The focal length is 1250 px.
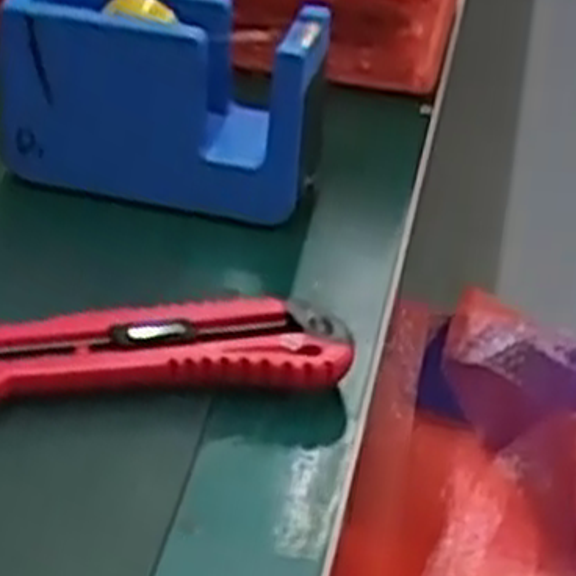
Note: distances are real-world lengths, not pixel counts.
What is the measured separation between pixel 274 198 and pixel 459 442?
2.061 feet

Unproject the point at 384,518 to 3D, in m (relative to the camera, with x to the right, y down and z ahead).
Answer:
(0.079, 0.189, 1.019)

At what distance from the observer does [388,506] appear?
1027 mm

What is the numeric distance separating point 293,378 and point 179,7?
0.17 m

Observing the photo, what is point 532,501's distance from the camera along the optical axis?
108.2cm

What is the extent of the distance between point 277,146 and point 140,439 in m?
0.14

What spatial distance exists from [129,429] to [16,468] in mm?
41

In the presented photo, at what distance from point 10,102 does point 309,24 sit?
0.419ft

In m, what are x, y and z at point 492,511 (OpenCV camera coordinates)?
(0.176, 0.192, 1.082)

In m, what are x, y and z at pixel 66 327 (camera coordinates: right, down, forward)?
(-0.077, 0.014, 0.432)

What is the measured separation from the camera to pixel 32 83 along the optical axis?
516 millimetres

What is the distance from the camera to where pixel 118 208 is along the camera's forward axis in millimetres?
543

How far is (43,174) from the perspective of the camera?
54.3cm

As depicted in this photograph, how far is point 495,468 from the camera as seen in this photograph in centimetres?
109.7

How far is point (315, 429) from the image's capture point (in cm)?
44.1

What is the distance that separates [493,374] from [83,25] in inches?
26.18

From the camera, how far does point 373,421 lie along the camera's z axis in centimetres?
103.4

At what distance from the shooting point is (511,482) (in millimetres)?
1093
